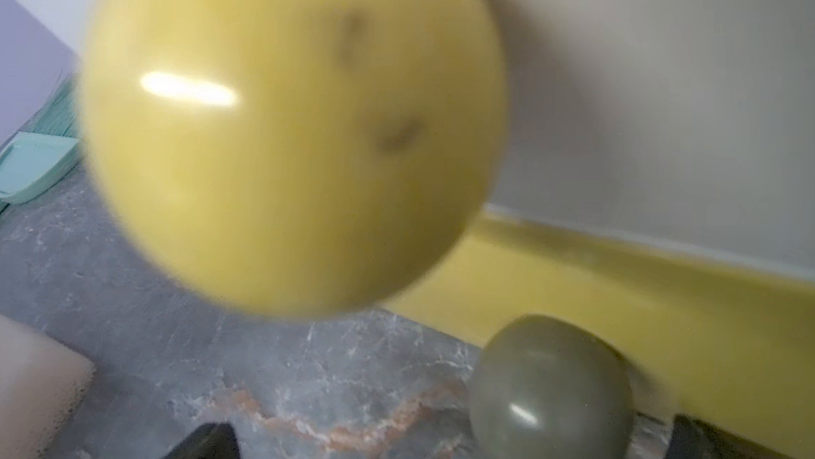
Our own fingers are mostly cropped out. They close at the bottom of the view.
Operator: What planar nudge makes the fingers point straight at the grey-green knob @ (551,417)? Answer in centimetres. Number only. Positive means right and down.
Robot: (+1.7, -2.0)
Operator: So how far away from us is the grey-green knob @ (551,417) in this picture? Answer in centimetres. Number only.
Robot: 7.9
